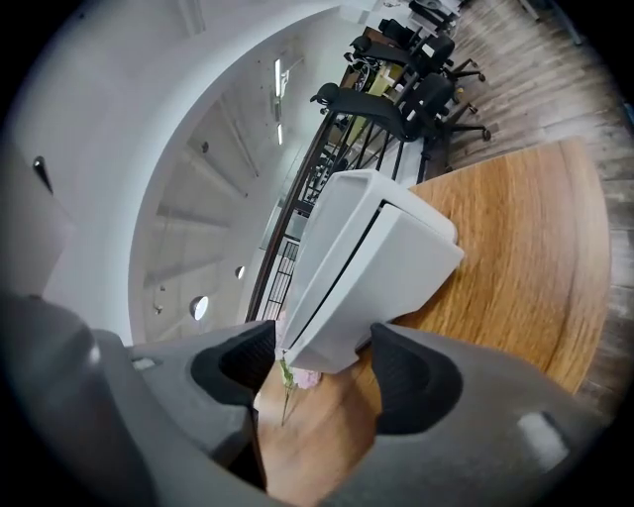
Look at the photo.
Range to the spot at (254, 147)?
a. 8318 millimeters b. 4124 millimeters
b
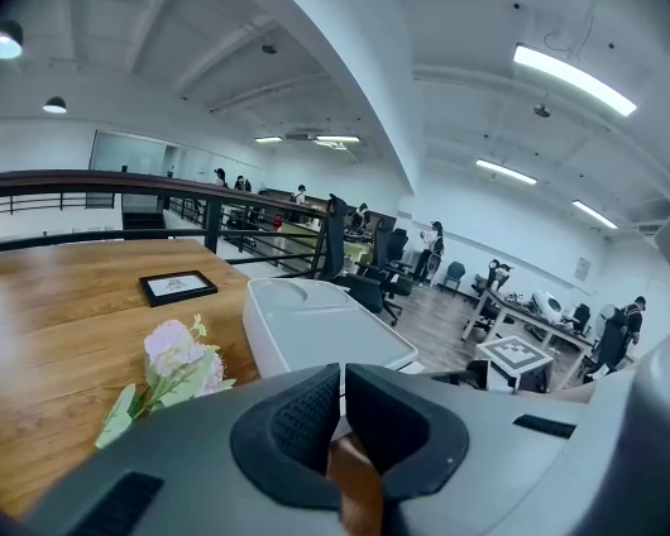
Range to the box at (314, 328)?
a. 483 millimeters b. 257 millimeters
b
